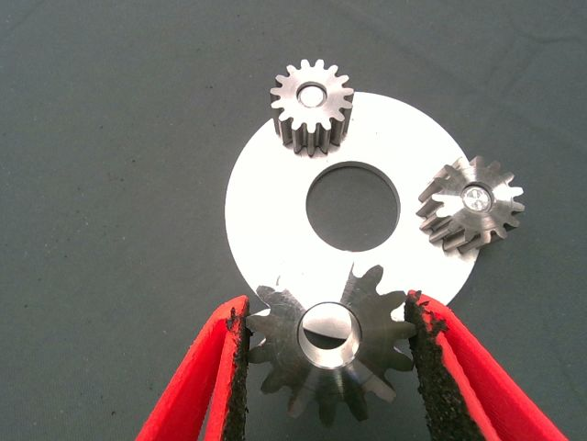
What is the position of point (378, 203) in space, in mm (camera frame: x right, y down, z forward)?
(44, -7, 198)

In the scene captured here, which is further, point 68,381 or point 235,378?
point 68,381

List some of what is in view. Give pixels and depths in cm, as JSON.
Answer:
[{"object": "dark steel gear", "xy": [329, 354], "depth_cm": 9.0}, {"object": "pale round plate", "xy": [266, 216], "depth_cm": 19.1}]

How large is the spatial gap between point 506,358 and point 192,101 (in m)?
0.226

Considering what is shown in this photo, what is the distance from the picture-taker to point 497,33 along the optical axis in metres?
0.226

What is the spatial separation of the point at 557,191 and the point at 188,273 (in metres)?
0.211

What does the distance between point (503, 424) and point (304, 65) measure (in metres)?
0.170

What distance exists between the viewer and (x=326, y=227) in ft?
0.636

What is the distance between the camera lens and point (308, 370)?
81 mm

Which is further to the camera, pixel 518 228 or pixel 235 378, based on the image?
pixel 518 228

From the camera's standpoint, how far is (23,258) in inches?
7.57

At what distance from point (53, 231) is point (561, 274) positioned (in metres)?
0.280

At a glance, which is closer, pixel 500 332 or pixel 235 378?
pixel 235 378

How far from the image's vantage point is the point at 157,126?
212 millimetres

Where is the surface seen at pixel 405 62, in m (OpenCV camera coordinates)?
(0.068, -0.097, 0.222)

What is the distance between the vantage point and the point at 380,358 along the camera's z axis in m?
0.082

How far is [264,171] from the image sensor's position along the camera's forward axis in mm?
197

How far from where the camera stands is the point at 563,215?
19.4 cm
